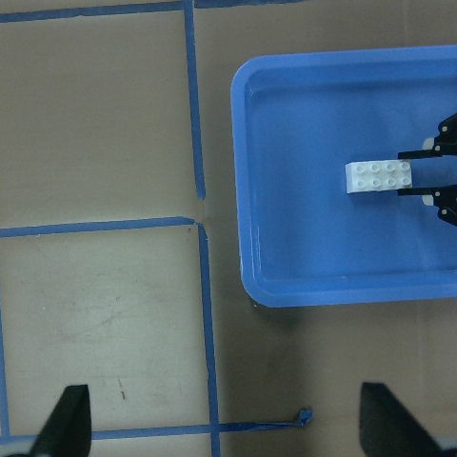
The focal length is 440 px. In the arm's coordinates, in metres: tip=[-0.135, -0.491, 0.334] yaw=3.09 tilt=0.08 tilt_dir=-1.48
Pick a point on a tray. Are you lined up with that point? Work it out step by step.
Tray: at (343, 290)
Where the gripper would land: (207, 272)
Error right in the image ~ 0.144 m
Error up in the image ~ -0.018 m
Image right, in the arm's axes = (cos(yaw), sin(yaw)) = (cos(3.09), sin(3.09)) = (-0.999, 0.052)
Image up, in the arm's axes = (-sin(yaw), cos(yaw)) = (-0.052, -0.999)
Move = error right * image right + error up * image up = 0.144 * (-0.999, 0.052) + (-0.018) * (-0.052, -0.999) = (-0.143, 0.025) m
Target = tip + move = (-0.135, -0.491) + (-0.143, 0.025) = (-0.278, -0.466) m
Length of the move = sqrt((-0.143)**2 + 0.025**2) = 0.145 m
Lined up (within 0.02 m)? 0.145 >= 0.02, so no
